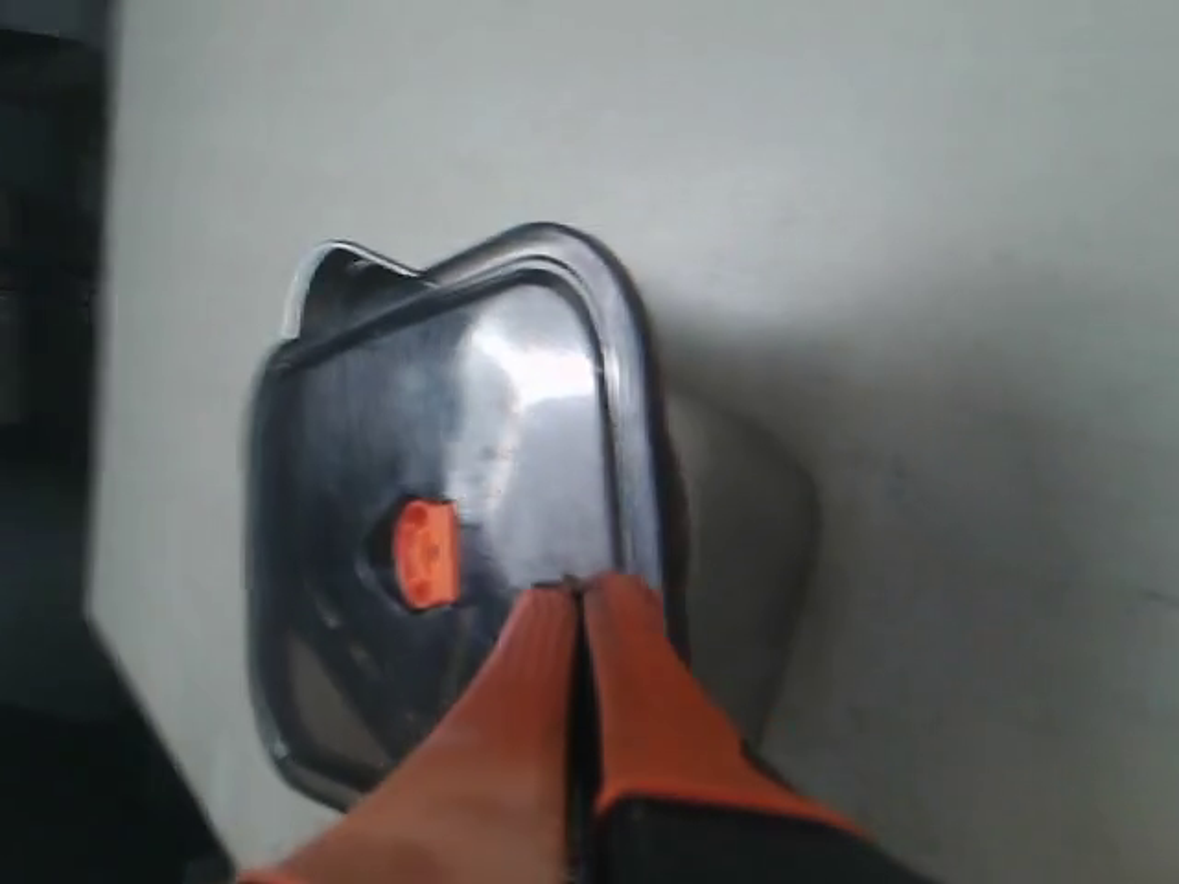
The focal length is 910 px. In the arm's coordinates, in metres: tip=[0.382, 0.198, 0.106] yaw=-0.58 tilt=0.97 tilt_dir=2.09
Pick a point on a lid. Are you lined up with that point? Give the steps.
Lid: at (459, 518)
Spot straight below the gripper: (1026, 573)
Gap right in the picture ≈ -0.118 m
Gap up in the picture ≈ 0.004 m
Picture right, in the arm's axes = (cos(yaw), sin(yaw)) = (cos(-0.58), sin(-0.58)) = (0.836, -0.548)
Picture up, in the arm's axes = (-sin(yaw), cos(yaw)) = (0.548, 0.836)
Move = gap right × picture right + gap up × picture up = -0.118 × (0.836, -0.548) + 0.004 × (0.548, 0.836) = (-0.096, 0.068) m
Target = tip + move = (0.382, 0.198) + (-0.096, 0.068) = (0.286, 0.266) m
Distance to move = √((-0.096)² + 0.068²) = 0.118 m
Lined up (within 0.02 m)? 0.118 ≥ 0.02, so no
